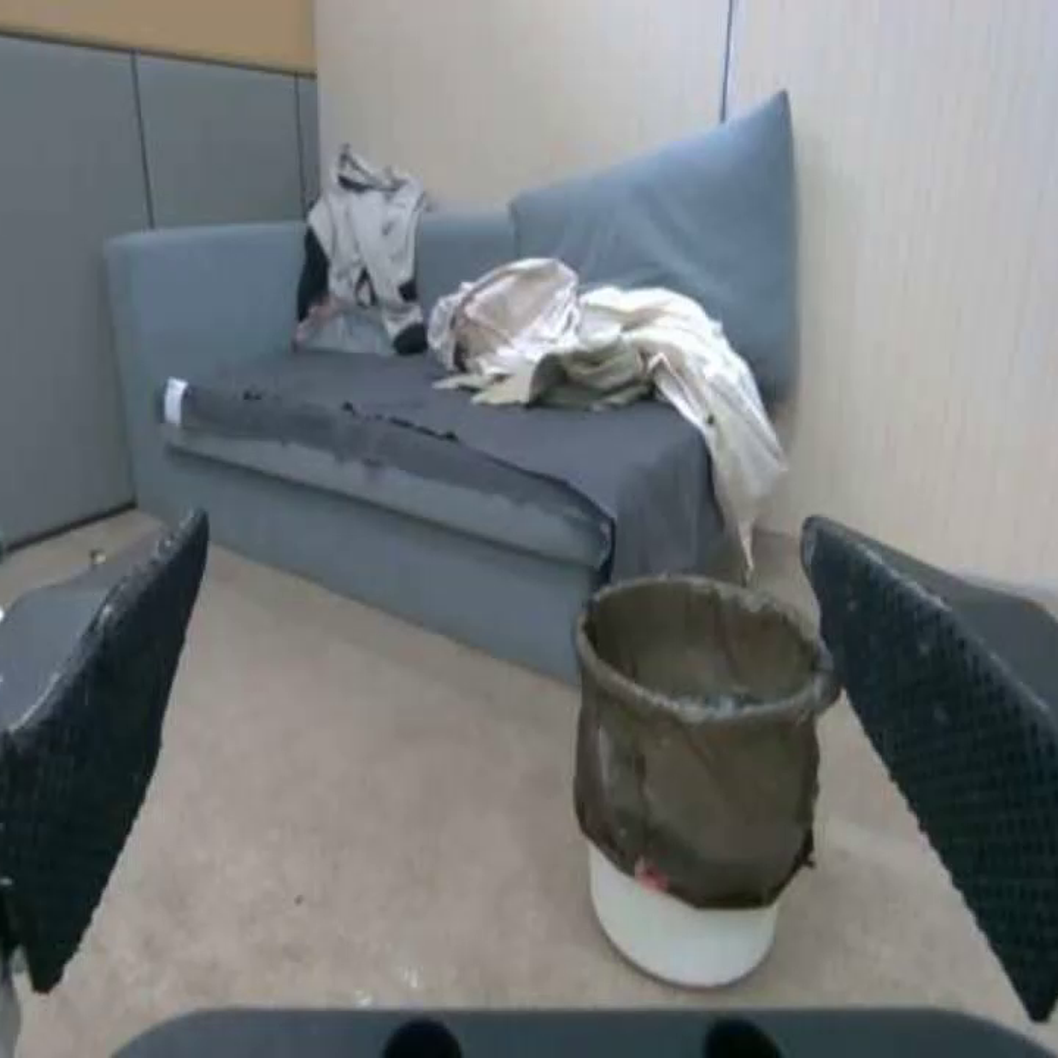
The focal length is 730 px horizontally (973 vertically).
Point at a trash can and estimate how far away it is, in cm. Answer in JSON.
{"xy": [704, 678], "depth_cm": 85.9}
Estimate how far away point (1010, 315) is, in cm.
135.0
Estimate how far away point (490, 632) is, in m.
1.29
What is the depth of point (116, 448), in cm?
202.7
